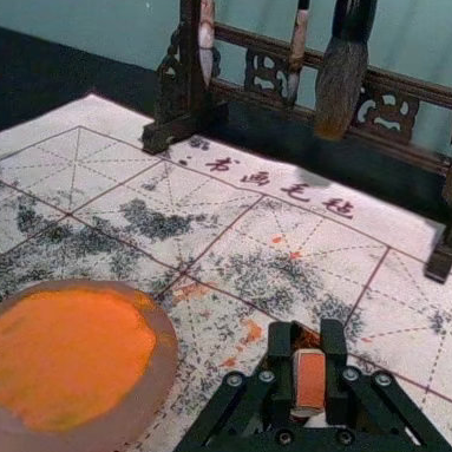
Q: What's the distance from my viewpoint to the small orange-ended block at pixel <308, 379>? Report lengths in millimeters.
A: 148
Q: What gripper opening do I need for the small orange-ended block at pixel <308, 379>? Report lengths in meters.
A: 0.011
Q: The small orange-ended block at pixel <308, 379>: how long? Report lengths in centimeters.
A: 2.1
